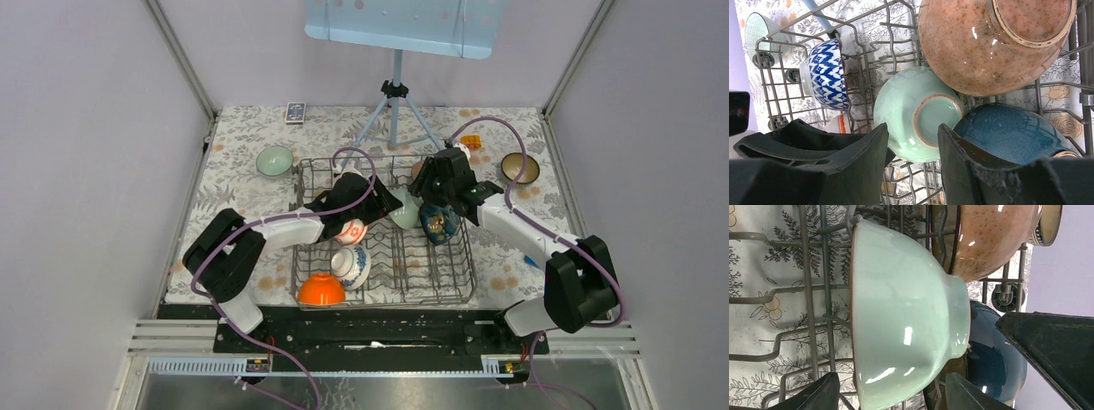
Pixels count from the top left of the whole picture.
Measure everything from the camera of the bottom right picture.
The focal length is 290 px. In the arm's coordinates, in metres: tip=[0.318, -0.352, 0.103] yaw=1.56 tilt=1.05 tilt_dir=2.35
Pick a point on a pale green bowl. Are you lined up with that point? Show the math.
Pale green bowl: pixel (907, 315)
Spot straight below the gripper: (893, 375)
Error right in the image ≈ 0.003 m
Error up in the image ≈ 0.031 m
Image right, in the arm's axes = (cos(yaw), sin(yaw)) = (cos(1.56), sin(1.56)) = (0.011, 1.000)
Image up, in the arm's axes = (-sin(yaw), cos(yaw)) = (-1.000, 0.011)
Move = error right × image right + error up × image up = 0.003 × (0.011, 1.000) + 0.031 × (-1.000, 0.011) = (-0.031, 0.003) m
Target = tip + move = (0.318, -0.352) + (-0.031, 0.003) = (0.287, -0.349) m
Distance to move = √((-0.031)² + 0.003²) = 0.031 m
Lined up (within 0.02 m)? 0.031 ≥ 0.02, so no
